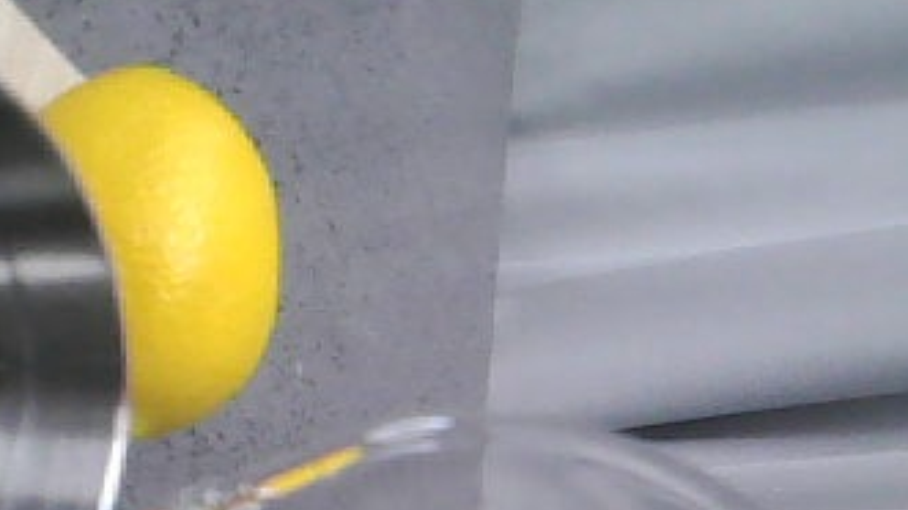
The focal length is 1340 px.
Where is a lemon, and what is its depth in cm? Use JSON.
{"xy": [168, 168], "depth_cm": 28.5}
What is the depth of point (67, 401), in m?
0.115
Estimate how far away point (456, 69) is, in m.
0.676
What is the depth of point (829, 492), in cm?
59.8
